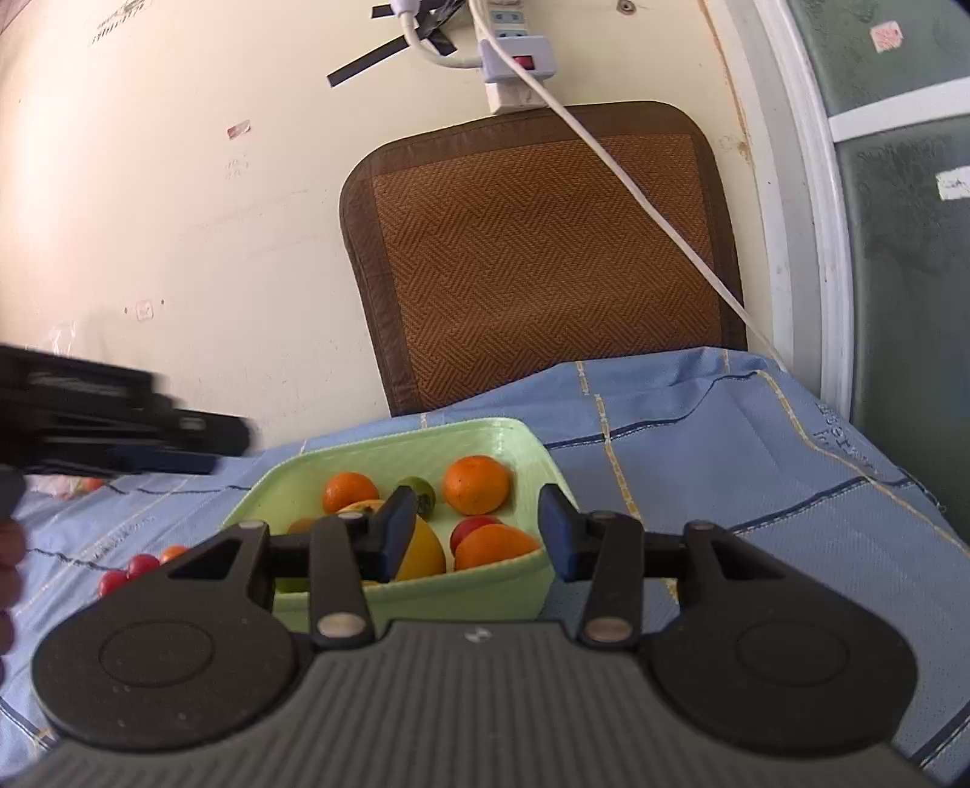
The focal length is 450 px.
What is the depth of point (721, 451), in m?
0.28
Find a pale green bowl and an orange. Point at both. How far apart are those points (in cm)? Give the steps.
Pale green bowl: at (507, 589), depth ~ 15.7 cm
Orange: at (476, 482), depth ~ 27.6 cm
Offset in the image plane ~ 2.0 cm
Depth offset = 27.6 - 15.7 = 11.9 cm
Total distance = sqrt(offset in the image plane**2 + depth offset**2) = sqrt(2.0**2 + 11.9**2) = 12.1 cm
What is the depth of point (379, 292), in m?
0.44
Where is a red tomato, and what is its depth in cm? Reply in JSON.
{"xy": [109, 576], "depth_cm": 21.1}
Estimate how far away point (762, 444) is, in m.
0.28
